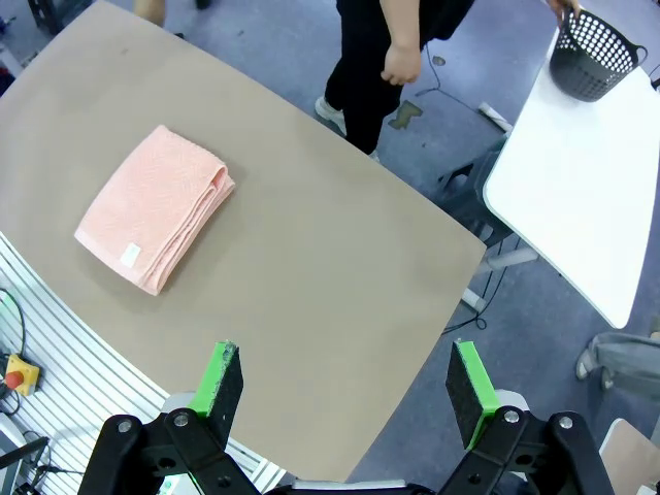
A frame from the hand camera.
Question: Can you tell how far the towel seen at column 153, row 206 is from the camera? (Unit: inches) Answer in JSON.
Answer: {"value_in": 23.5}

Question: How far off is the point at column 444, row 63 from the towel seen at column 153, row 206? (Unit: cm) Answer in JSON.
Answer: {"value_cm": 193.0}

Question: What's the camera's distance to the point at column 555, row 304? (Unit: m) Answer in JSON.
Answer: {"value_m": 1.776}

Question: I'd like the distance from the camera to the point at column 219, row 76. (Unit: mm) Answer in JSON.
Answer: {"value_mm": 720}

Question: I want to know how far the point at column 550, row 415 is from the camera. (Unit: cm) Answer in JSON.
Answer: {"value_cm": 166.0}

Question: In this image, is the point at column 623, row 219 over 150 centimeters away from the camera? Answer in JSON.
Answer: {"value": false}

